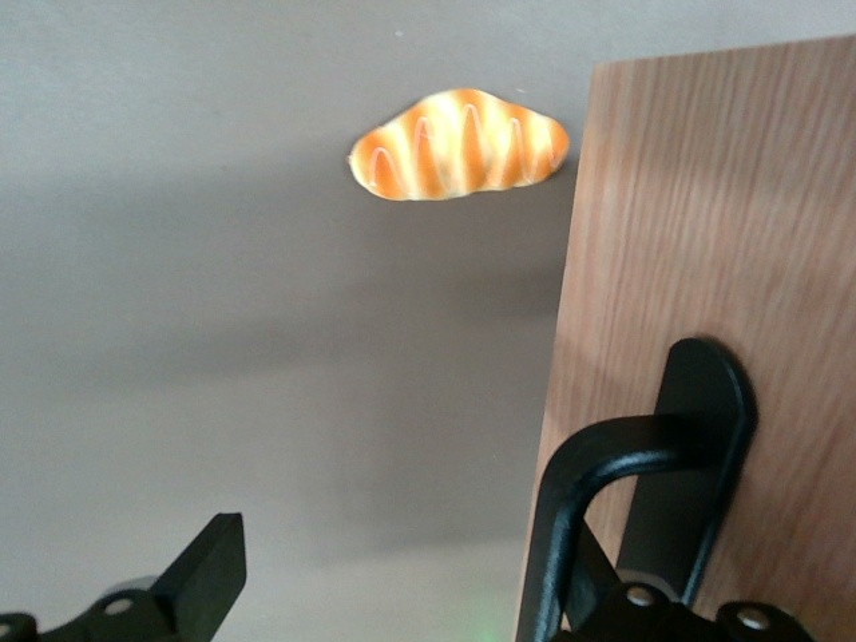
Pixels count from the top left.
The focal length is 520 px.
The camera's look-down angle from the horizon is 66°.
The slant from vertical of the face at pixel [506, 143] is 79°.
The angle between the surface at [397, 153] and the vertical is 72°.
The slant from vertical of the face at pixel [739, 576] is 11°.
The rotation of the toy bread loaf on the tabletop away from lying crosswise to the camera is 7°.
